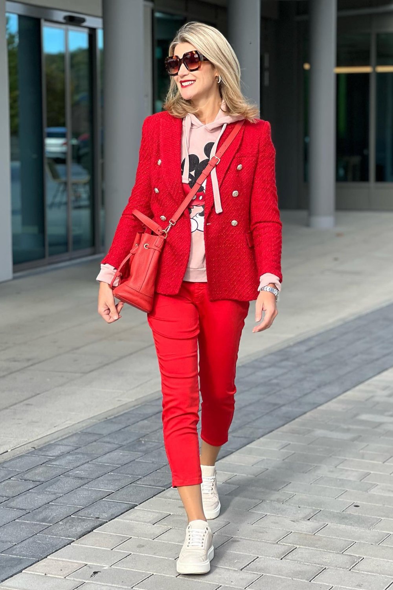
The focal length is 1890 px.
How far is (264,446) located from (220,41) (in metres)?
3.49

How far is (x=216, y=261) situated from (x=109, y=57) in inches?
559

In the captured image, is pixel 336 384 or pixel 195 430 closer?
pixel 195 430

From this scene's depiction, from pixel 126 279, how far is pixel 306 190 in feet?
113

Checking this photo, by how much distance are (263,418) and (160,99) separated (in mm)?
21200

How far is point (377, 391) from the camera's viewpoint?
490 inches

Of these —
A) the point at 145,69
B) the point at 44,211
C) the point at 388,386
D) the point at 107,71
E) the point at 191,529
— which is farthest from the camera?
the point at 145,69

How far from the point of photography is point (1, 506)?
8156 mm

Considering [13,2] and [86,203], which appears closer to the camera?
[13,2]

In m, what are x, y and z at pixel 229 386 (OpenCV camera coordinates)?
(0.13, 0.36, 7.42)

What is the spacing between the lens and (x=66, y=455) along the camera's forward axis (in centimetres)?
954

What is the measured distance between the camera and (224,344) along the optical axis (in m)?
7.22

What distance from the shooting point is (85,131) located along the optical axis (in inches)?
1053

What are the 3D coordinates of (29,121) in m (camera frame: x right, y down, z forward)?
(-2.11, -2.19, 23.90)

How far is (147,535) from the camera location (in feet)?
24.6

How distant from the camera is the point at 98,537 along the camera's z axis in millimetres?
7452

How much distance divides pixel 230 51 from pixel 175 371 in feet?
3.94

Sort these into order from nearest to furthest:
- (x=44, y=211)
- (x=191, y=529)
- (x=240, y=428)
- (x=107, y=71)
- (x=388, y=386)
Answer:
(x=191, y=529) < (x=240, y=428) < (x=388, y=386) < (x=107, y=71) < (x=44, y=211)

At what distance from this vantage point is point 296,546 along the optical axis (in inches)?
286

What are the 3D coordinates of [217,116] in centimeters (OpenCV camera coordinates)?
(8, -67, 712)

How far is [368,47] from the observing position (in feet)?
136

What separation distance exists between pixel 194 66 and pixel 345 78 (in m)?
35.6

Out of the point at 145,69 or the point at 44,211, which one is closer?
the point at 44,211
